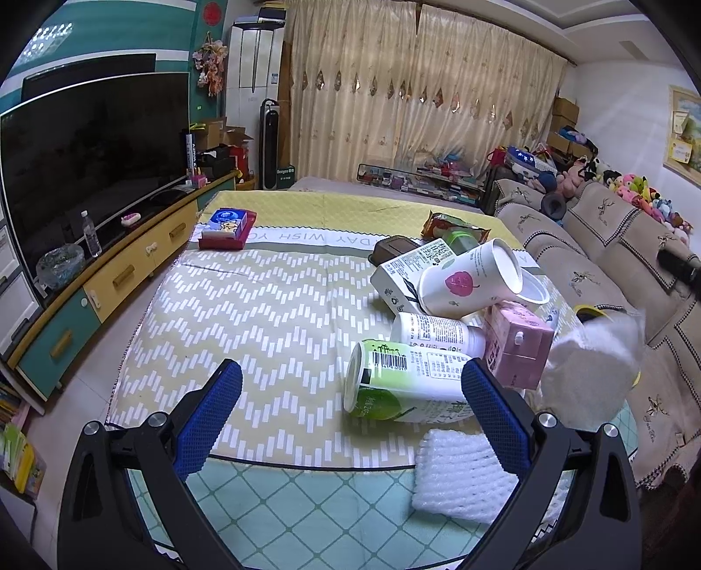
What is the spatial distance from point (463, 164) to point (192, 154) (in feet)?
8.54

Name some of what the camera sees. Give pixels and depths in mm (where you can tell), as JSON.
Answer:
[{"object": "red tissue box", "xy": [225, 243], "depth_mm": 350}, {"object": "table", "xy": [281, 518]}, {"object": "green-and-white carton", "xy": [403, 386], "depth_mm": 165}, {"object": "pink milk carton", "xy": [517, 347], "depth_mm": 160}, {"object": "white bottle", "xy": [434, 329], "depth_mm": 220}, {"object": "paper cup", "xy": [469, 281], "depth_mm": 216}]

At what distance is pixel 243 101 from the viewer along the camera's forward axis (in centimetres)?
190.7

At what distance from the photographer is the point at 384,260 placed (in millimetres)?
355

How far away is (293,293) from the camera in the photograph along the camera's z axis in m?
0.30

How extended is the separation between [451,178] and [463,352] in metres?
2.66

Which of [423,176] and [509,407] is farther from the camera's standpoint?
[423,176]

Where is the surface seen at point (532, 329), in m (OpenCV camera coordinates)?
(0.129, 0.028, 0.155)

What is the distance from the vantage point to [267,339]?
0.25m

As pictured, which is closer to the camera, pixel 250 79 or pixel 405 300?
pixel 405 300

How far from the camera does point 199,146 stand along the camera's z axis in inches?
63.33

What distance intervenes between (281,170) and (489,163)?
2.21 m

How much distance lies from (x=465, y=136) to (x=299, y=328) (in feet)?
9.76

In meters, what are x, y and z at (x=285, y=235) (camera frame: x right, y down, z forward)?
(-0.097, -0.083, 0.404)

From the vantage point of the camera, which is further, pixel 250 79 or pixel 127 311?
pixel 250 79

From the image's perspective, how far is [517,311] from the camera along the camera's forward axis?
0.609ft

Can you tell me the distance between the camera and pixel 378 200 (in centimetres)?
50.4

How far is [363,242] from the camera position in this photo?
41.3 cm
